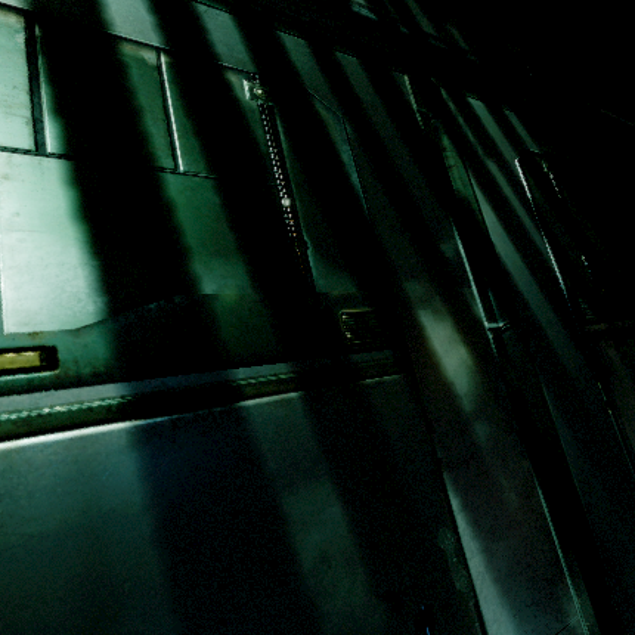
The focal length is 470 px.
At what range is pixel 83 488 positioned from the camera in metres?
0.74

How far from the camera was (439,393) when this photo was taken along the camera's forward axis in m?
1.25

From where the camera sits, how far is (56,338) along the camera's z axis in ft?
2.59

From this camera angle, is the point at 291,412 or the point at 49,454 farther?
the point at 291,412

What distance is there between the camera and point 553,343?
1.62 m

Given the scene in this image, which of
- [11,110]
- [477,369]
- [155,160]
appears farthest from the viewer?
[477,369]

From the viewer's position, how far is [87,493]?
0.74 metres

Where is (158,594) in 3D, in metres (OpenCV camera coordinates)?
(-0.25, 0.44, 0.75)

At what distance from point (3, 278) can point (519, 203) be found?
170 cm

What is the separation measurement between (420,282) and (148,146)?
2.57 ft

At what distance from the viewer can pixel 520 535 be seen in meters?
1.24

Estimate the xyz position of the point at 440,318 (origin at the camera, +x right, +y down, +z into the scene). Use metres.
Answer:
(0.35, 0.00, 1.35)

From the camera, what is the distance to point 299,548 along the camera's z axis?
0.90 meters

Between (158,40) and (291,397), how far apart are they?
899 mm

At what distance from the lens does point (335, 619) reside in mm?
890

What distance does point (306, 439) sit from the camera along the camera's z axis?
0.98 metres

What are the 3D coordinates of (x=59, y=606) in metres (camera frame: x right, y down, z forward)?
(-0.37, 0.41, 0.68)

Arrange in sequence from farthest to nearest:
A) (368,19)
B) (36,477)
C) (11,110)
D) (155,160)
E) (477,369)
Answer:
(368,19), (477,369), (155,160), (11,110), (36,477)

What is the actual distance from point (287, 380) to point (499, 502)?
686mm

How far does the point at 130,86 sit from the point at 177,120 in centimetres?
12

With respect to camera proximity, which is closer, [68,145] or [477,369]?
[68,145]

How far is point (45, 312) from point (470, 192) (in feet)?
4.52

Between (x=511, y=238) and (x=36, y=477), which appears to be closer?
(x=36, y=477)
